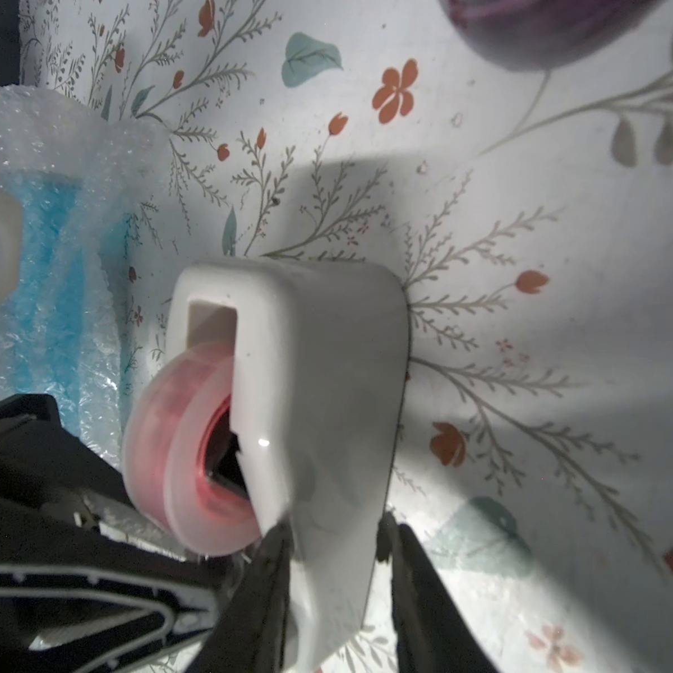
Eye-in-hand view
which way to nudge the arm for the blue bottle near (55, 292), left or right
Left.
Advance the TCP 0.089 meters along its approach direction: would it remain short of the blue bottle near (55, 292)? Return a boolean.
True
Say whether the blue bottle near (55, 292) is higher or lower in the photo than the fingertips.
Higher.
